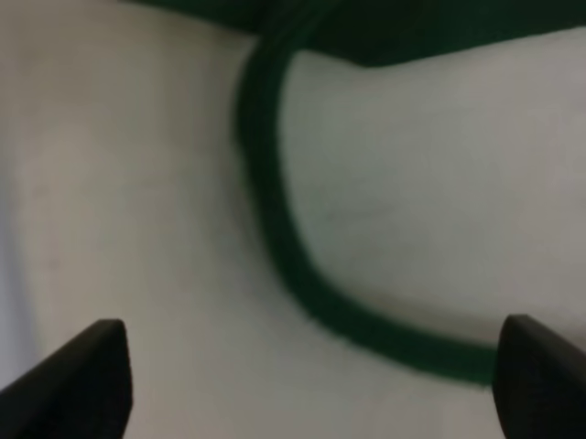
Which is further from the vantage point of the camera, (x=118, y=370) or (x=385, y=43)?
(x=385, y=43)

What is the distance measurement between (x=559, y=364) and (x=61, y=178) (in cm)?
17.4

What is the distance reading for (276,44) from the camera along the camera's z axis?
0.188 m

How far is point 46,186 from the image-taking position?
20.5 cm

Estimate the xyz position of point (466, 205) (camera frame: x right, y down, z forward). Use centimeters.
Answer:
(6.2, -0.6, 20.4)

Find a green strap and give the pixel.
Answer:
(276, 238)

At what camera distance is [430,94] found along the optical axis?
0.635 ft

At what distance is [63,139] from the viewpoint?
0.657 feet

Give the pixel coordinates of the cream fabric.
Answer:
(412,230)

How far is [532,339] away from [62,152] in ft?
0.549

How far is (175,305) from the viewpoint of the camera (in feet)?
0.682

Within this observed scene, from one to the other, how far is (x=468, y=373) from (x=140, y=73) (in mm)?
164

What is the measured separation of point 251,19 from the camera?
0.185 m

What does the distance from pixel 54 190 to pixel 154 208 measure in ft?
0.124

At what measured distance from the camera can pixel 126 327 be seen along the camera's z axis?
114 millimetres

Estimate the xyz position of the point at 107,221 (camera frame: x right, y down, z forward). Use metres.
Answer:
(-0.070, 0.000, 0.205)

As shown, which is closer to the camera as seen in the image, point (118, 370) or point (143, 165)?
point (118, 370)

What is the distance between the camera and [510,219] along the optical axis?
8.07 inches
